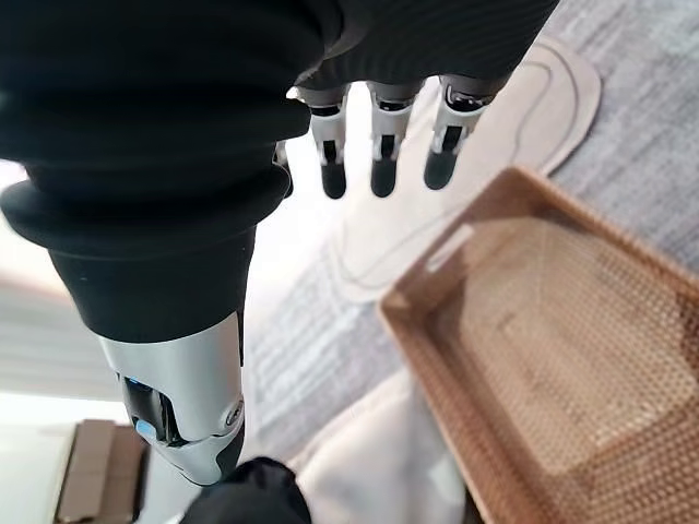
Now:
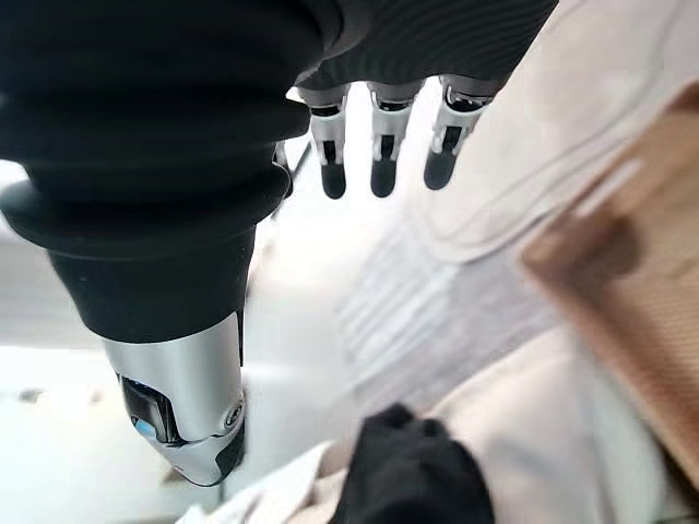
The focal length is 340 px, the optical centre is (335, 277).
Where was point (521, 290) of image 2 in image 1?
hidden
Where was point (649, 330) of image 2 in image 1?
[480, 373]
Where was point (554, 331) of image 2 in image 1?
[402, 372]
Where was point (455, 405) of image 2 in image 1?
[321, 443]
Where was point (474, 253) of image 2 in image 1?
[374, 296]
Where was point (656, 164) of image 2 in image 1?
[488, 230]
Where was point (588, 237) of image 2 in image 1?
[440, 288]
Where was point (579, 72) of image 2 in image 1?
hidden
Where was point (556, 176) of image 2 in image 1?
[437, 233]
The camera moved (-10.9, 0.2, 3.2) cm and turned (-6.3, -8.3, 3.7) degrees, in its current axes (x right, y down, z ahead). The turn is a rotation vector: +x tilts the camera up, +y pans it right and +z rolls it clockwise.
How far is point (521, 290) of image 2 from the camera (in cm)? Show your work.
Match in image 1: hidden, so can't triangulate
Depth by eye ≈ 69.8 cm
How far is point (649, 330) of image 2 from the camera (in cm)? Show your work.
Match in image 1: (480, 373)
Lens distortion: small
Corrected for the turn = (480, 373) rotated by (6.3, 8.3, -3.7) degrees = (543, 328)
Parallax in x = 543 - 649 = -106 px
Pixels from centre = 543 - 335 = 208 px
Depth = (focal length · move right - pixels from centre · move ahead) / parallax = (340 · (-10.9) - 208 · 3.2) / (-106) = (-3706 - 665.6) / (-106) = -4371.6 / (-106) = 41.2 cm
